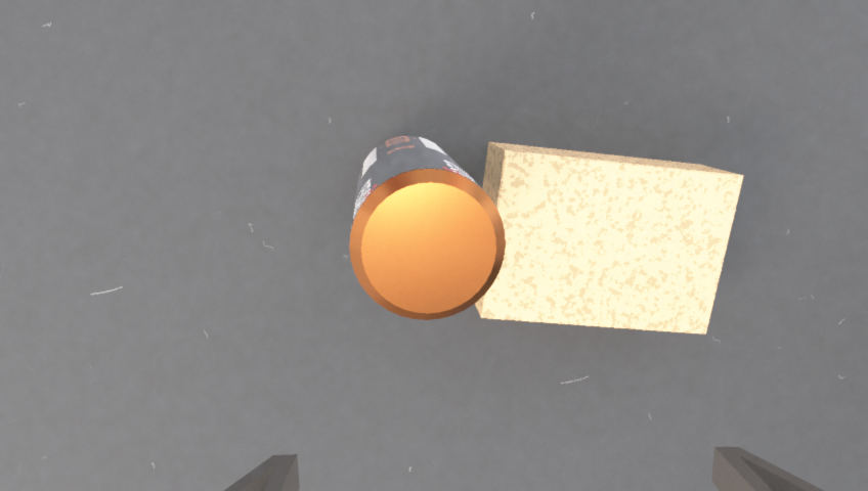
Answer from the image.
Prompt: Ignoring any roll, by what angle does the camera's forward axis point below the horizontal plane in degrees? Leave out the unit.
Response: 74

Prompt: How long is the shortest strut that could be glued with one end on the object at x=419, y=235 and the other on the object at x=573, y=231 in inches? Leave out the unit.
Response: 0.6

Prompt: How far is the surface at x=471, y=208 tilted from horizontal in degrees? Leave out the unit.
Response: 0

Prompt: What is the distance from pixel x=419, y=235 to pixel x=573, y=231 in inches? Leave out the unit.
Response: 4.9

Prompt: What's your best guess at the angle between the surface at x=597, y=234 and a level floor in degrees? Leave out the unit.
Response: 0

